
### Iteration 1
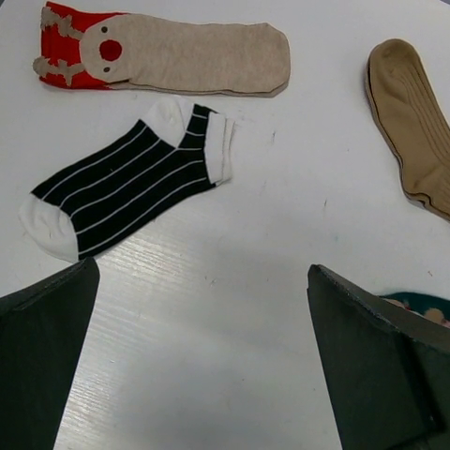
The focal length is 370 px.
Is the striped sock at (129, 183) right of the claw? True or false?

False

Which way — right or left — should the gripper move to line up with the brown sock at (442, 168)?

Right

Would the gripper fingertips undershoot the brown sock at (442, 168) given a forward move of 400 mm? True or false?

False

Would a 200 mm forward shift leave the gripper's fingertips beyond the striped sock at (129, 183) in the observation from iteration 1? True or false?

True


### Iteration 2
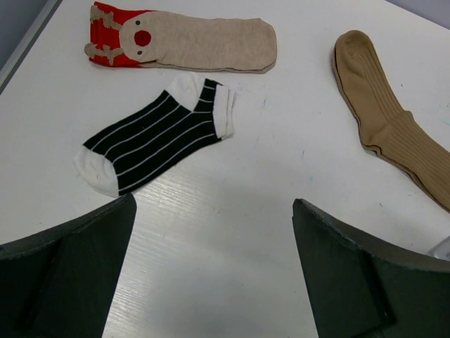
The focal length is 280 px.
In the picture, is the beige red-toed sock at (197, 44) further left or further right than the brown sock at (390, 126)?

Left


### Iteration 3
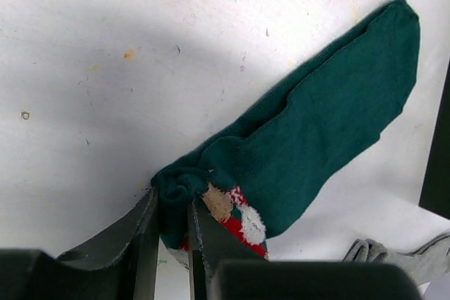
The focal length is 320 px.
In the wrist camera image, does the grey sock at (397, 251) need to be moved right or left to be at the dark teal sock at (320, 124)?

Left

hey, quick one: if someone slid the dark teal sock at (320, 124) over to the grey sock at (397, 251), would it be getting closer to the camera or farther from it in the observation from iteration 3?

Farther

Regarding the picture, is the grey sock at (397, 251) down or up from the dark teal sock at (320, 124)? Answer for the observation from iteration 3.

Down

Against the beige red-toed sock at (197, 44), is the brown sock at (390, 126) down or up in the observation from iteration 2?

Down

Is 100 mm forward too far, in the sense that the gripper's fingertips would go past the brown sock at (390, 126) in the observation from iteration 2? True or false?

False

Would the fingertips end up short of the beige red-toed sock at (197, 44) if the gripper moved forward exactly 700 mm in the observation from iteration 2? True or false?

False

